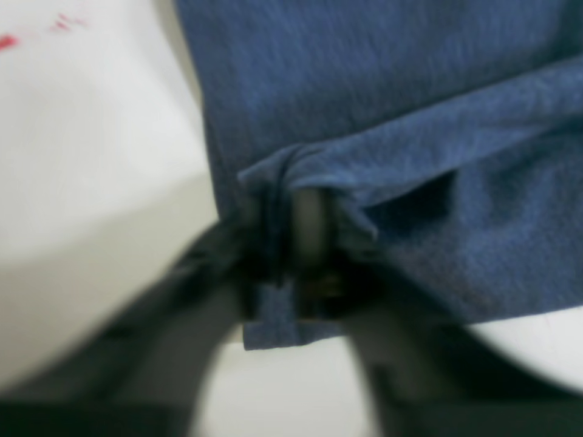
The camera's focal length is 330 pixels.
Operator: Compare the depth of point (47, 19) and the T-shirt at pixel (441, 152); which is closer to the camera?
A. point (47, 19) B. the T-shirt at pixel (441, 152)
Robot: B.
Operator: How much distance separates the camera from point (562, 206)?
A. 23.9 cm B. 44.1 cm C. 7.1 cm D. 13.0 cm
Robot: D.
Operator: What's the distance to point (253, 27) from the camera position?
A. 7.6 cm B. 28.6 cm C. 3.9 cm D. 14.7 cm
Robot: D.
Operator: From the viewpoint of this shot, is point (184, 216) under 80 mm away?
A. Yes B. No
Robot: B.
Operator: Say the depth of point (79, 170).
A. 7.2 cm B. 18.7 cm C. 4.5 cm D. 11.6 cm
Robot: B.
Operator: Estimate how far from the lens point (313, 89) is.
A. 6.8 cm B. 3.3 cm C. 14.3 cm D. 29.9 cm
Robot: C.
